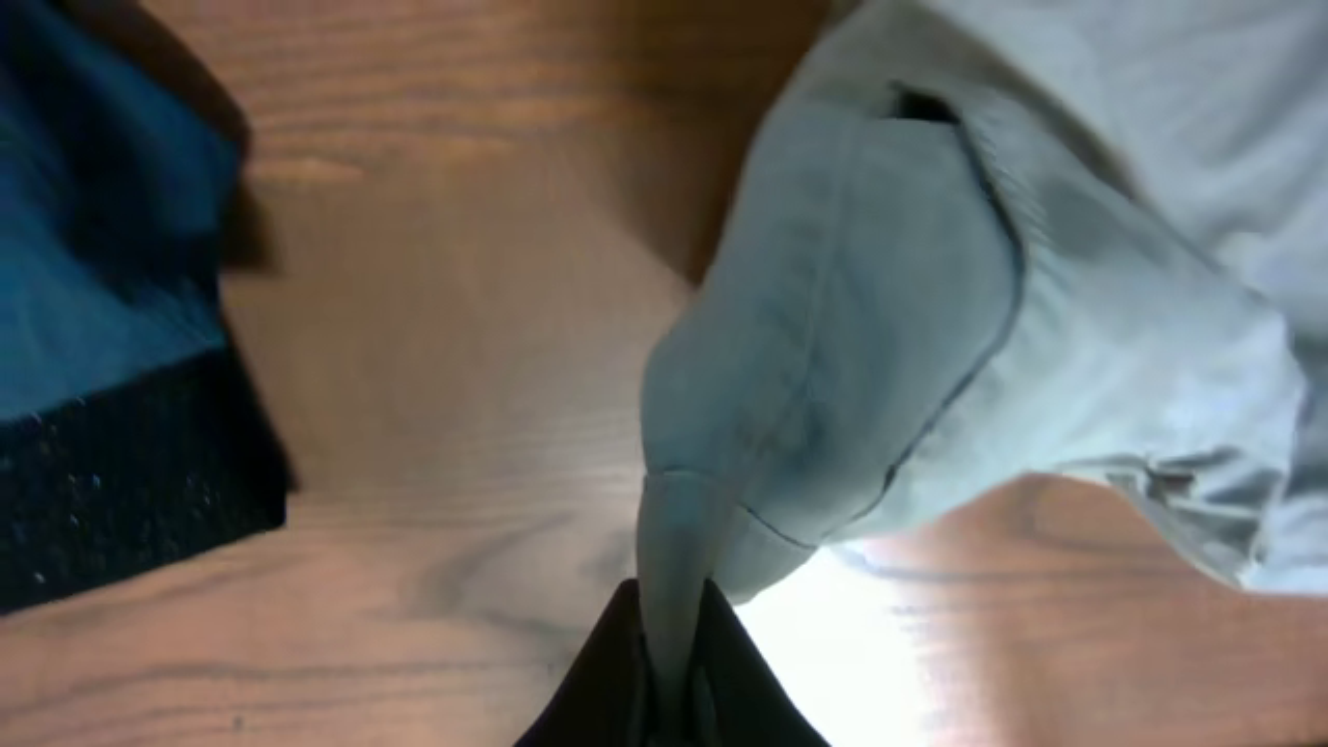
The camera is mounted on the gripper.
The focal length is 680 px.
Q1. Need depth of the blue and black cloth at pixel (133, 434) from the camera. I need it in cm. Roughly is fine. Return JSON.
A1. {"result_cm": 29}

